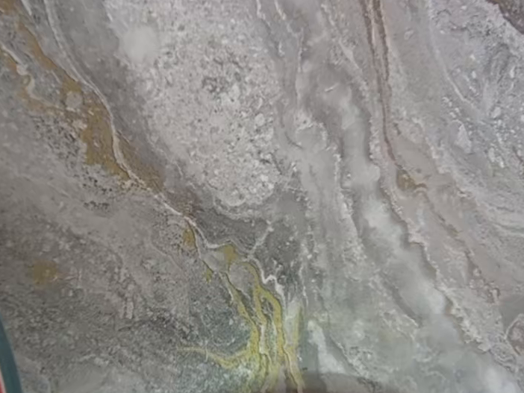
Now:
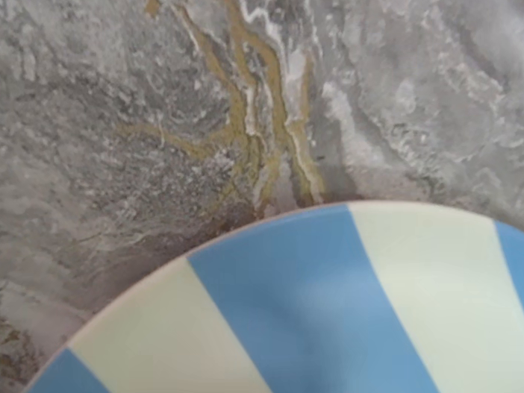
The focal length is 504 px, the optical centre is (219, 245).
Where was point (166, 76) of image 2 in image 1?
[212, 316]
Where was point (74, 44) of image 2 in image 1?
[158, 296]
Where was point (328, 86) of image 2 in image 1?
[311, 323]
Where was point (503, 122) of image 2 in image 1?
[418, 346]
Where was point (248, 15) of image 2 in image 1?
[264, 279]
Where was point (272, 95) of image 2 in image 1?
[276, 328]
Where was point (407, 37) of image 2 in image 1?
[360, 293]
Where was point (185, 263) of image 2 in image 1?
out of view
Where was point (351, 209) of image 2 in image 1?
out of view
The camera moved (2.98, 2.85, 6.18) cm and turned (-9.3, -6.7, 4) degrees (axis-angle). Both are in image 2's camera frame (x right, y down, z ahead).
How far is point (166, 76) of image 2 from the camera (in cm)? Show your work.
Same point in image 1: (212, 316)
Lens distortion: small, but non-square pixels can throw off triangulation
Depth by eye ≈ 11.0 cm
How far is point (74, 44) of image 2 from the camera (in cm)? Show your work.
Same point in image 1: (158, 296)
Lens distortion: small, but non-square pixels can throw off triangulation
Depth by eye ≈ 10.5 cm
